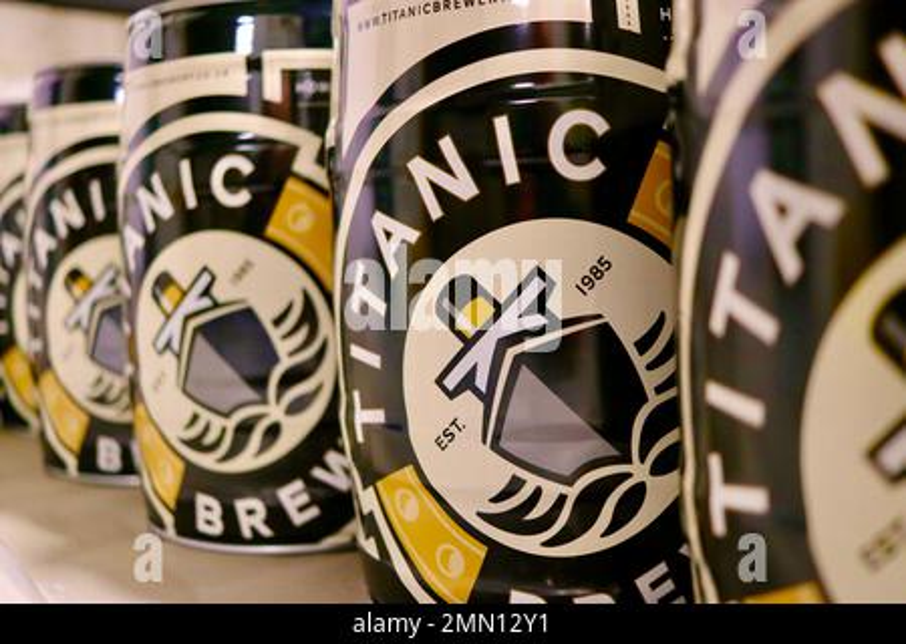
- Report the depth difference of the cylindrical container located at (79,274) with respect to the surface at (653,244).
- 11.4 in.
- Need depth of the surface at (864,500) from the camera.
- 20.2 in.
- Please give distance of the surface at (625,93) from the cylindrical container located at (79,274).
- 16.5 in.
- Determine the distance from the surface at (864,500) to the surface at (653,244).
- 6.5 in.
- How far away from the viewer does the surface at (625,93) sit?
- 25.0 in.
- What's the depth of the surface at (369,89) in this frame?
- 25.9 in.
